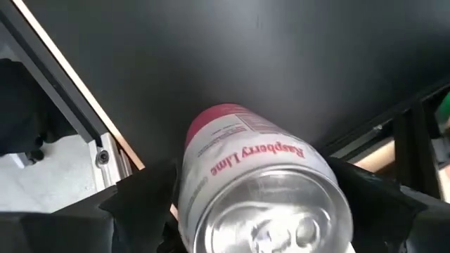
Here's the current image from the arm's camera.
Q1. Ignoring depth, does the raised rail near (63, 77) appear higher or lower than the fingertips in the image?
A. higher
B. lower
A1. A

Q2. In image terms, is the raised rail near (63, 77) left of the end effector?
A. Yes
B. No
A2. A

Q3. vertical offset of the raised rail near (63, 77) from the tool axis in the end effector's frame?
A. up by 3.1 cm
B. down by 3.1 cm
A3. A

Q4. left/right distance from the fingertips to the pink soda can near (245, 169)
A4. Left by 0.5 cm

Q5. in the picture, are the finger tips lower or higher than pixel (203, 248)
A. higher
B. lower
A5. A

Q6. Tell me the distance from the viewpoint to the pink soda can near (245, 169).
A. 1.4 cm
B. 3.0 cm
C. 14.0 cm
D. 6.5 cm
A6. D

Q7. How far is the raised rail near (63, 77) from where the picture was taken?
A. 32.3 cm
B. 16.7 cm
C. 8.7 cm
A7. B

